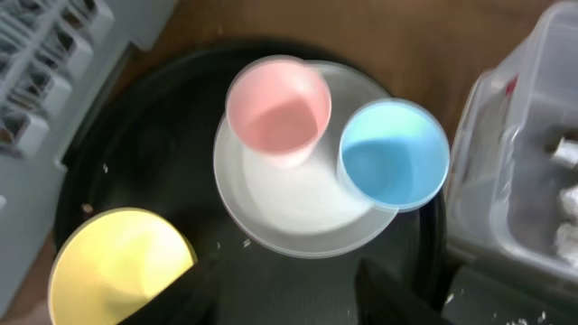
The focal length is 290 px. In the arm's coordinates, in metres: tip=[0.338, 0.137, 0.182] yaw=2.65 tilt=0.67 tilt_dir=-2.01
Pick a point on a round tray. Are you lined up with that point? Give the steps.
Round tray: pixel (141, 163)
Going straight down, the gripper lands at: (294, 246)
Error right in the image: about -0.161 m
Error up in the image: about 0.081 m
Image right, in the arm's axes = (cos(yaw), sin(yaw)) = (cos(2.65), sin(2.65)) = (-0.882, 0.472)
Image up, in the arm's axes = (-sin(yaw), cos(yaw)) = (-0.472, -0.882)
Move = error right * image right + error up * image up = -0.161 * (-0.882, 0.472) + 0.081 * (-0.472, -0.882) = (0.104, -0.147) m
Goal = tip + move = (0.338, 0.137) + (0.104, -0.147) = (0.442, -0.010) m
Distance to move = sqrt(0.104^2 + (-0.147)^2) = 0.180 m
Lined up (within 0.02 m)? 0.180 >= 0.02, so no
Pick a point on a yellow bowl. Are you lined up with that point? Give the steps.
Yellow bowl: pixel (127, 254)
Going straight down, the gripper lands at: (294, 246)
Error right in the image: about -0.158 m
Error up in the image: about -0.010 m
Image right, in the arm's axes = (cos(yaw), sin(yaw)) = (cos(2.65), sin(2.65)) = (-0.882, 0.472)
Image up, in the arm's axes = (-sin(yaw), cos(yaw)) = (-0.472, -0.882)
Move = error right * image right + error up * image up = -0.158 * (-0.882, 0.472) + (-0.010) * (-0.472, -0.882) = (0.144, -0.066) m
Goal = tip + move = (0.338, 0.137) + (0.144, -0.066) = (0.482, 0.071) m
Distance to move = sqrt(0.144^2 + (-0.066)^2) = 0.158 m
Lined up (within 0.02 m)? 0.158 >= 0.02, so no
